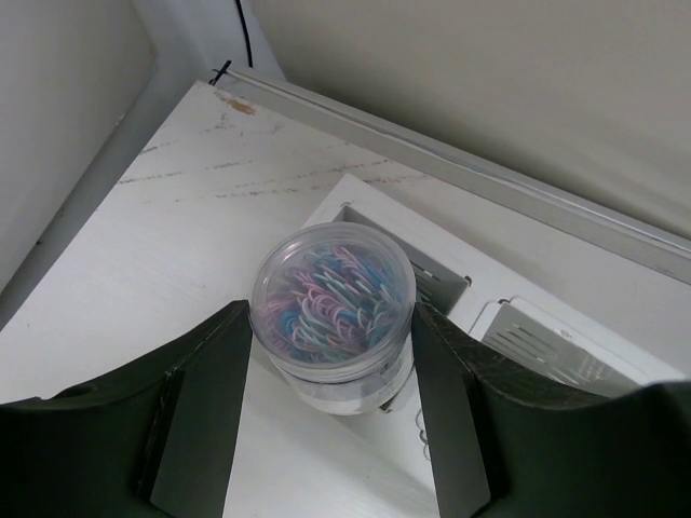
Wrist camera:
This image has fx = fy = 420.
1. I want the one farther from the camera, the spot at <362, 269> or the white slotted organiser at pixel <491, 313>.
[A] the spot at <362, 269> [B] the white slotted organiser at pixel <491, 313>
B
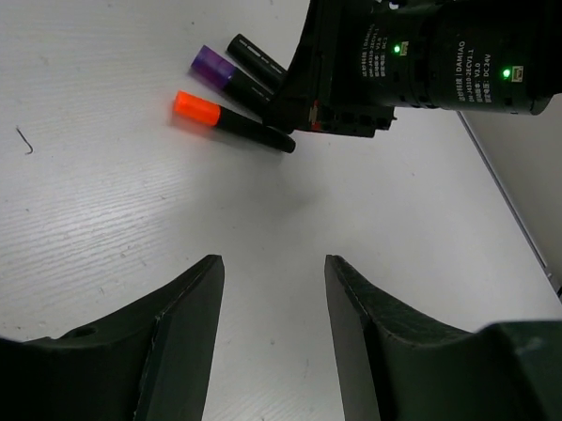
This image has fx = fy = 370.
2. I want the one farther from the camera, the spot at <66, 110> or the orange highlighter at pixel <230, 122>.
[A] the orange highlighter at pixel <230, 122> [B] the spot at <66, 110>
A
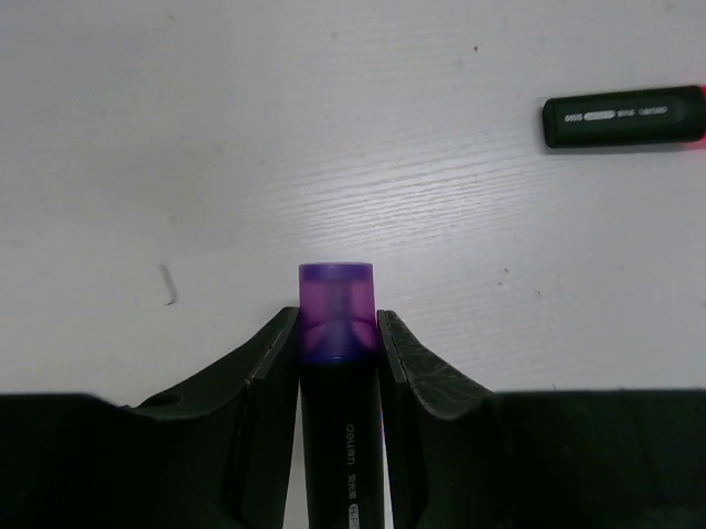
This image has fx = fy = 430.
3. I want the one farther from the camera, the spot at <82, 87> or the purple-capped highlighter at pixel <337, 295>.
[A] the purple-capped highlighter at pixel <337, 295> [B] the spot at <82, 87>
B
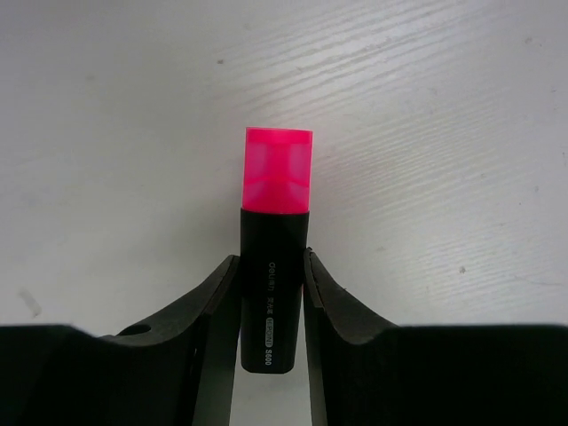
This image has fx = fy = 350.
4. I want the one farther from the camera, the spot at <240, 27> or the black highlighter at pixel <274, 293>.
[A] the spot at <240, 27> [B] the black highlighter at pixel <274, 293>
A
